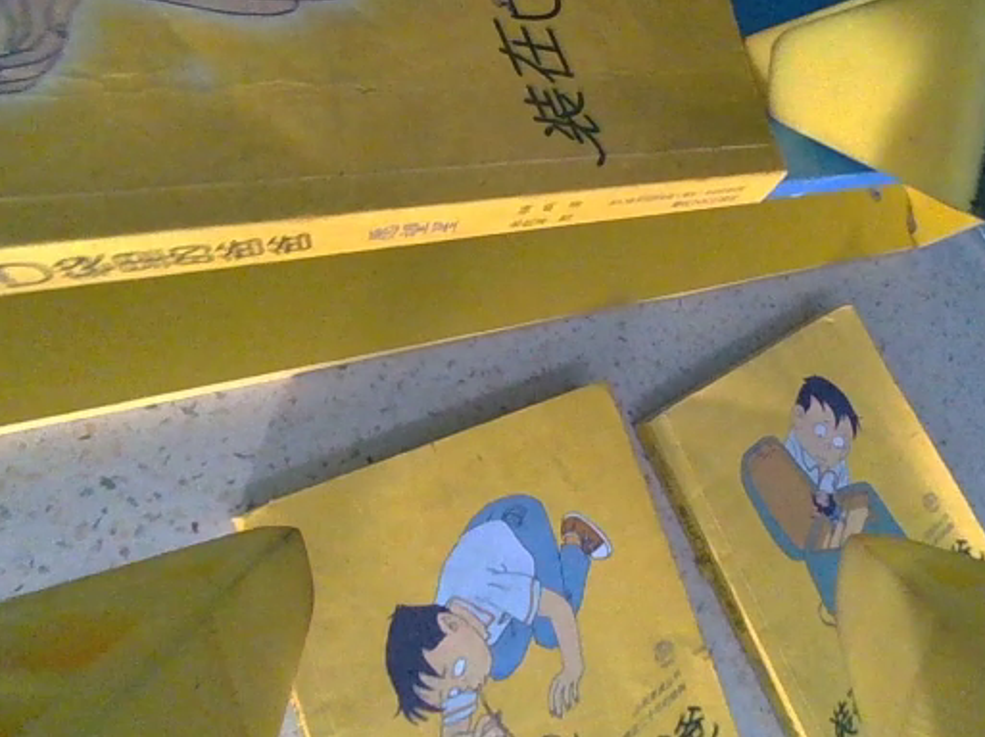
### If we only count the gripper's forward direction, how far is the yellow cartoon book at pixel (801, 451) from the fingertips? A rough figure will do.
The yellow cartoon book at pixel (801, 451) is 21cm ahead.

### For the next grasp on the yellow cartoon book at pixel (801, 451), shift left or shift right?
Easy: right.

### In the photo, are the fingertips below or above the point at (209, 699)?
The fingertips appear above the point at (209, 699) in the photo.

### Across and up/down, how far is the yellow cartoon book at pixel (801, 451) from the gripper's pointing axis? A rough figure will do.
The alignment correction needed for the yellow cartoon book at pixel (801, 451) in the gripper's frame is 11cm right and 15cm down.

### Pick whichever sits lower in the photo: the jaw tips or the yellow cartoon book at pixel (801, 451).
The jaw tips are lower in the photo.

